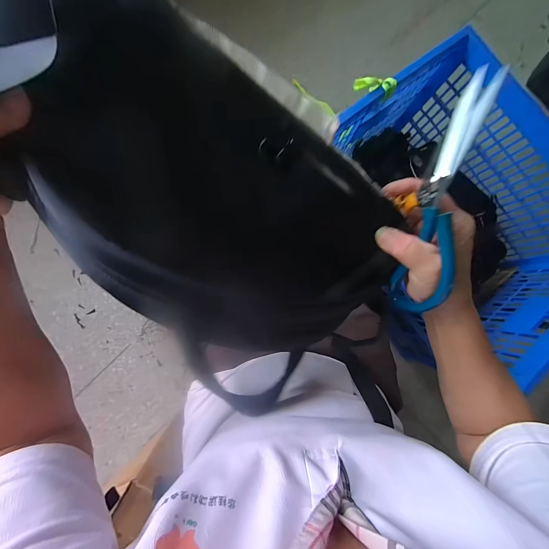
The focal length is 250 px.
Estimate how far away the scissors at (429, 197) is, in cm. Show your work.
Edges: (485, 65), (413, 312)
Actual size across the line of sight ≈ 20.6 cm
Size in pixels = sqrt((485 - 413)^2 + (312 - 65)^2) = 257 px
Distance from the camera = focal length * actual size / size in pixels = 250 * 20.6 / 257 = 20.0 cm
